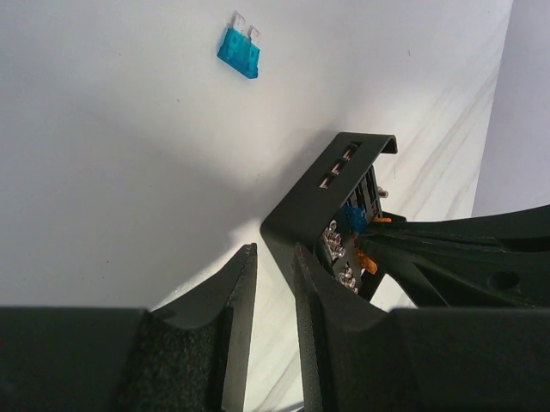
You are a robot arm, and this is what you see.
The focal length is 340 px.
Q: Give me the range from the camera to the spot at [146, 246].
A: Approximately 12.2 centimeters.
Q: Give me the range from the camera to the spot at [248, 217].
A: Approximately 15.9 centimeters.
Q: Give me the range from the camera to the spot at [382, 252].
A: Approximately 17.2 centimeters.
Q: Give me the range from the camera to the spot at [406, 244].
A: Approximately 15.8 centimeters.
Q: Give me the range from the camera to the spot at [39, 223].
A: Approximately 9.5 centimeters.
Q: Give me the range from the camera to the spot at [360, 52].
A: Approximately 20.2 centimeters.
